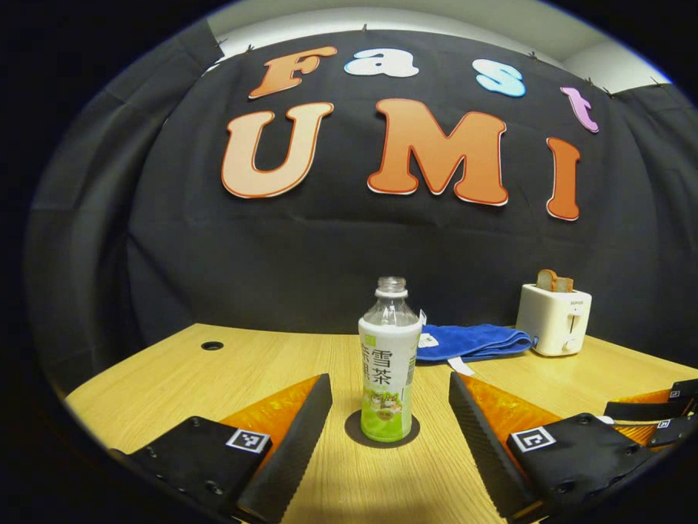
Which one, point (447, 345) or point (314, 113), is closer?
point (447, 345)

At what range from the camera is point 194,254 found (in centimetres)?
58.4

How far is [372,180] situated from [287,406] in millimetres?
530

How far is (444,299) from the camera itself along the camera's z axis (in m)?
0.569

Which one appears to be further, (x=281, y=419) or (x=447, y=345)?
(x=447, y=345)

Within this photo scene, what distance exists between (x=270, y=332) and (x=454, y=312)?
48.7 cm

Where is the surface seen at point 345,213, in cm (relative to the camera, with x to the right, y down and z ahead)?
(-1.1, -12.7, 55.3)

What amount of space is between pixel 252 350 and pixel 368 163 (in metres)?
0.552

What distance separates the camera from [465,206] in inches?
20.77

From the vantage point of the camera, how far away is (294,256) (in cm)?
57.6

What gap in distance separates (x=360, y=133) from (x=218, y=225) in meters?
0.445

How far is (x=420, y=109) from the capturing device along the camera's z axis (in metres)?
0.515

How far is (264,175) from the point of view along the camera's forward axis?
56.2cm

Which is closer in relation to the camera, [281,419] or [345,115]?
[281,419]

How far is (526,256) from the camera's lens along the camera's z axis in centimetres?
53.2

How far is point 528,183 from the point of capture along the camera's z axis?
50.3cm

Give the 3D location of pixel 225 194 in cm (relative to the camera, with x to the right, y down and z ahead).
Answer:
(-33.3, -20.3, 57.0)
